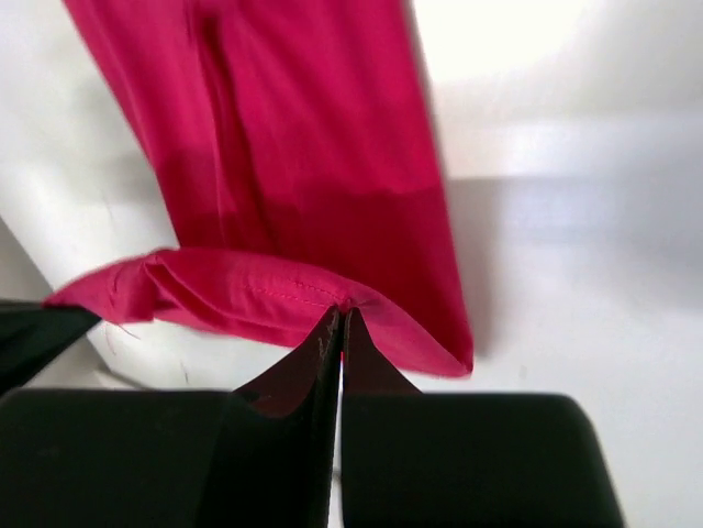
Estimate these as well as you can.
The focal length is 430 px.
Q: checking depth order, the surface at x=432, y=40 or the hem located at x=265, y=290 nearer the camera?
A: It's the surface at x=432, y=40.
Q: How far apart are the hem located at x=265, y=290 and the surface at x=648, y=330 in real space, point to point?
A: ~0.172 m
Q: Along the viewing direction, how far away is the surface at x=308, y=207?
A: It's 0.237 m away.
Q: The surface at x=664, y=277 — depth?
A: Roughly 0.168 m.
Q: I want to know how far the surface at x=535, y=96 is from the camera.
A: Roughly 0.158 m.
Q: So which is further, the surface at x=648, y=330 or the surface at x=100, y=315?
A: It would be the surface at x=100, y=315.
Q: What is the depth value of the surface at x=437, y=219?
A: Roughly 0.204 m.
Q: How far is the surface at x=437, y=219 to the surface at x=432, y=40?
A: The distance is about 0.076 m.
